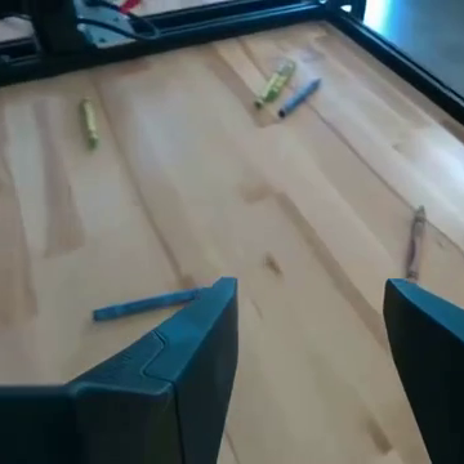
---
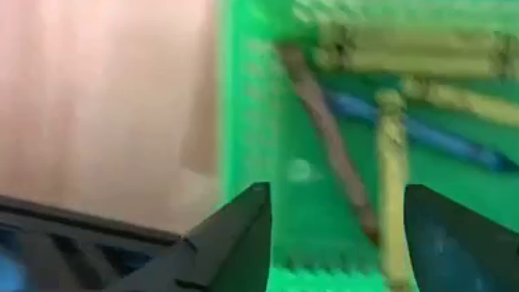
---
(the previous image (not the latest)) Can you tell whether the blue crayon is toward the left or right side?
Right

